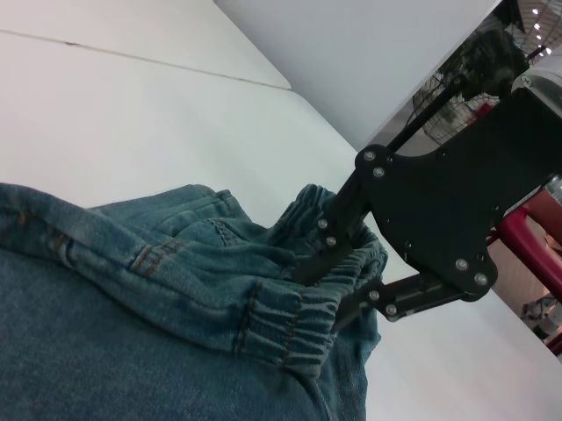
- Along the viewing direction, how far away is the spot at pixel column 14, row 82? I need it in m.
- 0.394 m
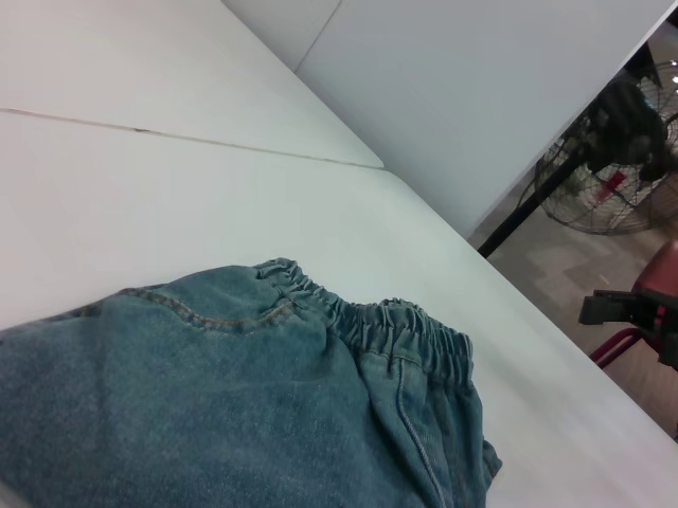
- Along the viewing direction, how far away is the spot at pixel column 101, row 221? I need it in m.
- 0.398 m
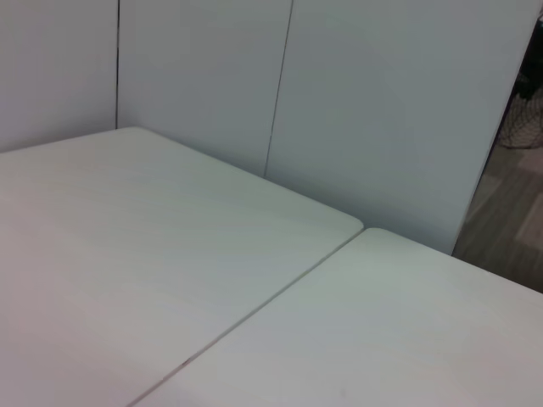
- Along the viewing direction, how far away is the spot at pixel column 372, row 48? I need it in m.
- 0.881 m
